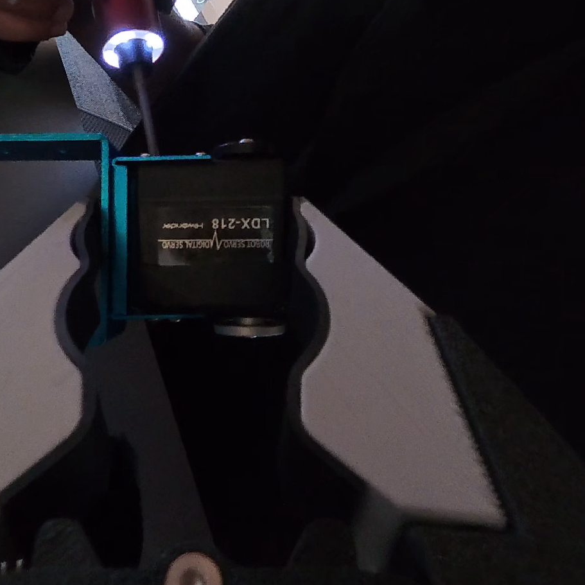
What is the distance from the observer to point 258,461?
0.232 metres

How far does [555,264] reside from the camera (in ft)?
0.671

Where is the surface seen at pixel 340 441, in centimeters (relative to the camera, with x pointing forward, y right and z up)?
(7.4, 0.5, -2.0)

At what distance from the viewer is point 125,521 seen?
186 mm

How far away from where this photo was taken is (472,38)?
0.227 metres

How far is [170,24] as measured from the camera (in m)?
0.317

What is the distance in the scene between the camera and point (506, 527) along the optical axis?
0.226ft

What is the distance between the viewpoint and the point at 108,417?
0.204m

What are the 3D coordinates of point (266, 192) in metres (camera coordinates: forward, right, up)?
(0.134, -0.008, 0.026)

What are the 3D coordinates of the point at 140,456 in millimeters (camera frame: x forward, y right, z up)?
(206, -63, -66)

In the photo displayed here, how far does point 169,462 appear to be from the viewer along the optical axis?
21.6cm

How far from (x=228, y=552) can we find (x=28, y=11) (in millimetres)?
262

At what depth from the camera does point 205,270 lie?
132 mm
